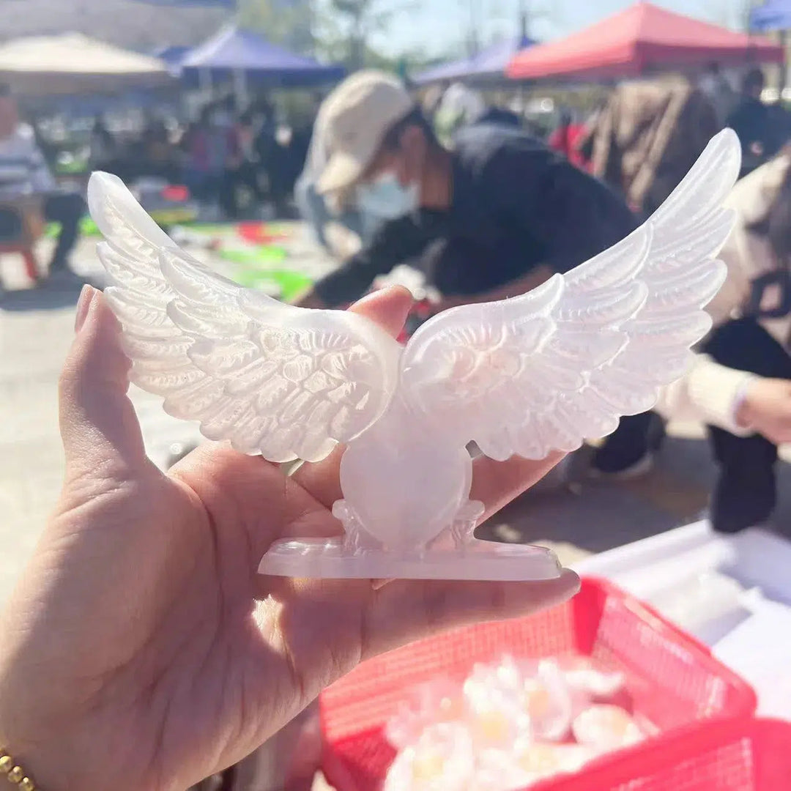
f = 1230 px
**Find the distance between the beige baseball cap and the camera.**
Around 6 ft

**What distance separates the person in black jacket near <455, 199> from the camera?**
Around 6 ft

